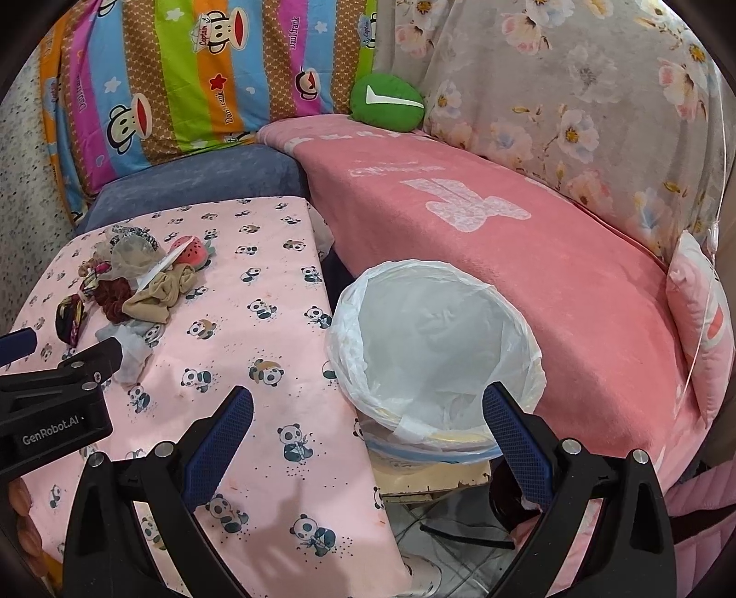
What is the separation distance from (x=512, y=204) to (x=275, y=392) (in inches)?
25.32

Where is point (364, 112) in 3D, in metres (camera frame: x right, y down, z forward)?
(-0.027, -0.911, 1.091)

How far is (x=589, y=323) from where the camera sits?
12.87 inches

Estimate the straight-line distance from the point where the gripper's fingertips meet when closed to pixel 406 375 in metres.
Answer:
0.40

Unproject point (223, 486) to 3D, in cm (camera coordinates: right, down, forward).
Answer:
(-12.1, 14.6, 18.0)

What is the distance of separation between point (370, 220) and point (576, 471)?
560 millimetres

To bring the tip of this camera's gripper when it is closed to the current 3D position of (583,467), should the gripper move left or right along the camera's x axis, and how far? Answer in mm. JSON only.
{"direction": "right", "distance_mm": 58}

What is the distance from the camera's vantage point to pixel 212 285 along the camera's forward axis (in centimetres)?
34.4

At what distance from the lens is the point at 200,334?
28.6cm

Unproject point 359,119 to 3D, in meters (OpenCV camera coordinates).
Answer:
(-0.047, -0.890, 1.126)

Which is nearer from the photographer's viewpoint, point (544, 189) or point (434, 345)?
point (434, 345)

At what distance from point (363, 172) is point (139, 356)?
56.3cm

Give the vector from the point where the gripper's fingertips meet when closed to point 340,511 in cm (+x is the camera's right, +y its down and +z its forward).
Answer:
(-2.4, 12.2, 5.3)

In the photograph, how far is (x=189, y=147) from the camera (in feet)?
2.68

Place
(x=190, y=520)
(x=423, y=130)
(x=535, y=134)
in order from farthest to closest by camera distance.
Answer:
(x=423, y=130) → (x=535, y=134) → (x=190, y=520)

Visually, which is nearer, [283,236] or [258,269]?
[258,269]

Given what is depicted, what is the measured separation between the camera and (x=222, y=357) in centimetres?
27.0

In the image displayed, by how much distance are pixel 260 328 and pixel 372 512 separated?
22.3 cm

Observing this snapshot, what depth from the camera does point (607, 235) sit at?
23.23 inches

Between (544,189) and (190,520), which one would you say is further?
(544,189)

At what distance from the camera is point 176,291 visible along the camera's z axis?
11.96 inches

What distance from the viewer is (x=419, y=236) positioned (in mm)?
468

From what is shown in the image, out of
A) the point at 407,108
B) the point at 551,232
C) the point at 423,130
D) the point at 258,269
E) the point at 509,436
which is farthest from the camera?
the point at 423,130

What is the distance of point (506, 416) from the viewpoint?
8.7 centimetres

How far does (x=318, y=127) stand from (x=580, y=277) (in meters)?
1.03

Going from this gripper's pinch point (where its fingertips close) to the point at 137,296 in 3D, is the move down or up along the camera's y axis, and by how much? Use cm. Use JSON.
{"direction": "up", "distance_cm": 5.2}

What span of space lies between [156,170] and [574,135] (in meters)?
1.45
